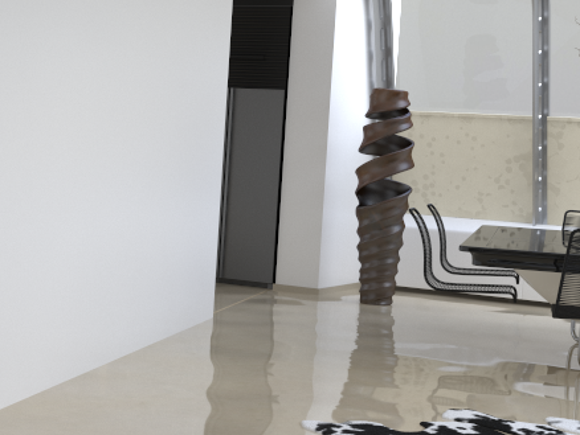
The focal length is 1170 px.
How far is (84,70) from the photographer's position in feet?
18.9

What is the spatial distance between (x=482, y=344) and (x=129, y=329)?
8.45 ft

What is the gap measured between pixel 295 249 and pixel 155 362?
4.11 meters

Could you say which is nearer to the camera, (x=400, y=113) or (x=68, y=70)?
(x=68, y=70)

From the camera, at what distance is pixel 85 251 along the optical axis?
594 centimetres

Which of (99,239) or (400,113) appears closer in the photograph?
(99,239)

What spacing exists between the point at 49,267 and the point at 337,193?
5.33 m

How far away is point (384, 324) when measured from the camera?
342 inches

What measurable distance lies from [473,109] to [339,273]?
6.58 feet

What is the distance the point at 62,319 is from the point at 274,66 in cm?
526

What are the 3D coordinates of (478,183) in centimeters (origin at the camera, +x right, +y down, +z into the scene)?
(180, -33, 1114)

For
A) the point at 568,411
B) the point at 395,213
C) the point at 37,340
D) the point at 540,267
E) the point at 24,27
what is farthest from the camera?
the point at 395,213

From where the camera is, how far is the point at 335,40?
1032 cm

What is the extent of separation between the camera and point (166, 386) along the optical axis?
5.83 m

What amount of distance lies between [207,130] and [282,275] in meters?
2.84

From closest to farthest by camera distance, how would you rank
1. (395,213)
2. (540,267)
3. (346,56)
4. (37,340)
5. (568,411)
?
(37,340) → (568,411) → (540,267) → (395,213) → (346,56)

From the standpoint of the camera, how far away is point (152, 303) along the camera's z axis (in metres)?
7.08

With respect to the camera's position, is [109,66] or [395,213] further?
[395,213]

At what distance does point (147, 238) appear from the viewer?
6894mm

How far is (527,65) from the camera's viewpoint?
420 inches

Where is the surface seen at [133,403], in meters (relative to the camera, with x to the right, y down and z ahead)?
(-0.72, 0.85, 5.38)

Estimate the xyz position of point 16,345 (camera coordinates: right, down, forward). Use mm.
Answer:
(-1209, 568, 5219)

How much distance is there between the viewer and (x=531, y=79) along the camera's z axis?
35.1 feet
